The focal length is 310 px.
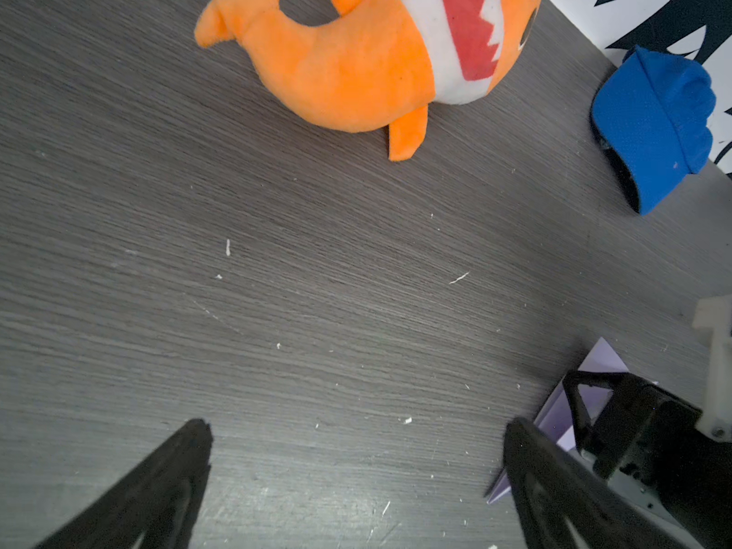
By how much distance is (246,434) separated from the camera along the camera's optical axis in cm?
19.1

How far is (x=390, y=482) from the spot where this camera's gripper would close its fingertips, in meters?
0.167

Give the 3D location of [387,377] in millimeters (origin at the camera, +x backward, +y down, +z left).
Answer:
(-235, 72, -16)

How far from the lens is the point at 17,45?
150 millimetres

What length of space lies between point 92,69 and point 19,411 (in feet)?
0.569

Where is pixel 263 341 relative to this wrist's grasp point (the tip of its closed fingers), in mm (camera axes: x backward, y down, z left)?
(-102, -7, 62)

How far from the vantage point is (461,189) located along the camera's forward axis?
277 millimetres

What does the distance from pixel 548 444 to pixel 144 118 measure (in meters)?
0.237

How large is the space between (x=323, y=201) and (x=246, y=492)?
0.597ft

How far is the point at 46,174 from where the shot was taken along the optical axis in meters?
0.154

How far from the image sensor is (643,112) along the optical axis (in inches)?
14.21

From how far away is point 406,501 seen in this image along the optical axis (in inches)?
9.31

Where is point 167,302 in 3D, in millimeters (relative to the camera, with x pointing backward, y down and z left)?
(-175, 15, 116)

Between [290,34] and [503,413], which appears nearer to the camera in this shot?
[290,34]

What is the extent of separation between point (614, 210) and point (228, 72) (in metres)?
0.435

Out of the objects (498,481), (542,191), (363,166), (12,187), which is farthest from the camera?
(542,191)

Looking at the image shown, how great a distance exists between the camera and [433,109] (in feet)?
0.880

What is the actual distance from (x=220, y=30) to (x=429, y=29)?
118 millimetres

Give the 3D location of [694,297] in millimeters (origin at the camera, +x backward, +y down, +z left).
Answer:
(-452, 30, -463)

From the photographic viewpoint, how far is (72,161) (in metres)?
0.159

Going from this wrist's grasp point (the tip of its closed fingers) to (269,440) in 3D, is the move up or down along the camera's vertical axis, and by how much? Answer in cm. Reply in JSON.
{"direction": "down", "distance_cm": 5.1}

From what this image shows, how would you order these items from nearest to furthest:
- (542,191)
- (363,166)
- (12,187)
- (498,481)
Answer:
(12,187) < (363,166) < (498,481) < (542,191)

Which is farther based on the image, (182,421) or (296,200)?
(296,200)

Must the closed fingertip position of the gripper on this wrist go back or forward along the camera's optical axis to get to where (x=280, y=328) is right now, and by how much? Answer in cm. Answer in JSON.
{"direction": "forward", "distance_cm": 10.7}

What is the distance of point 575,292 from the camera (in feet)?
1.106

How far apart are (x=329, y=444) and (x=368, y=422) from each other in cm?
3.1
